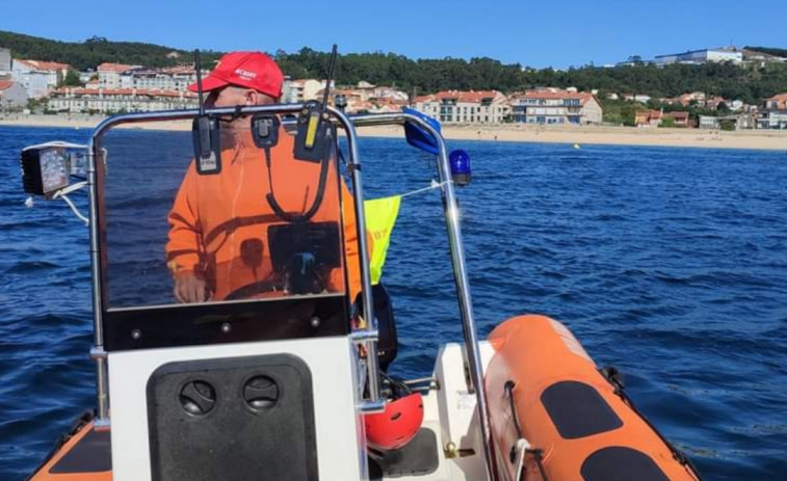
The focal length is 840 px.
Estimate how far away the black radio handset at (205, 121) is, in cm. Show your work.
Opposite edges: (199, 51), (203, 174)
Real span ~ 33.8 cm
Span in pixels = sqrt((203 - 199)**2 + (174 - 51)**2) = 123 px
Depth = focal length * real span / span in pixels = 840 * 33.8 / 123 = 230.8 cm
